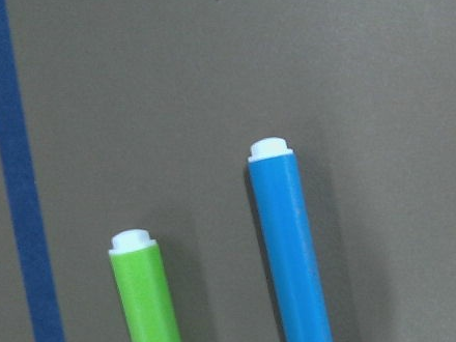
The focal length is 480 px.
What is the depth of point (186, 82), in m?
0.16
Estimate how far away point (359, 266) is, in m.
0.17
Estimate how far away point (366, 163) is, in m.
0.17
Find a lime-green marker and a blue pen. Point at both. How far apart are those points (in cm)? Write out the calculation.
Lime-green marker: at (136, 257), depth ≈ 15.3 cm
Blue pen: at (274, 167), depth ≈ 15.4 cm
Offset in the image plane ≈ 5.3 cm
Depth offset = 15.4 - 15.3 = 0.1 cm
Distance = sqrt(offset in the image plane^2 + depth offset^2) = sqrt(5.3^2 + 0.1^2) = 5.3 cm
